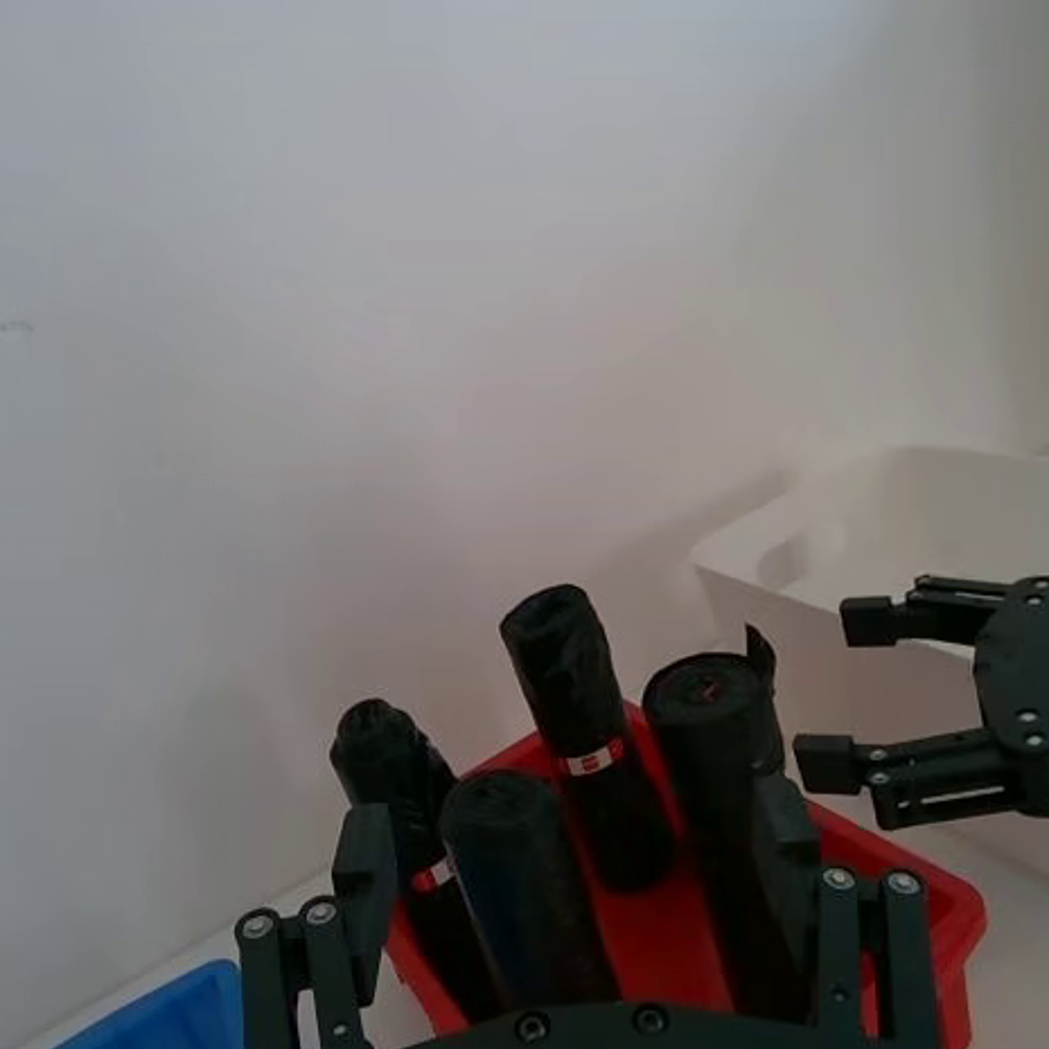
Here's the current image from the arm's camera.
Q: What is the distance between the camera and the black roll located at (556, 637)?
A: 39.3cm
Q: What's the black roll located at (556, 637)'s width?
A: 3.7cm
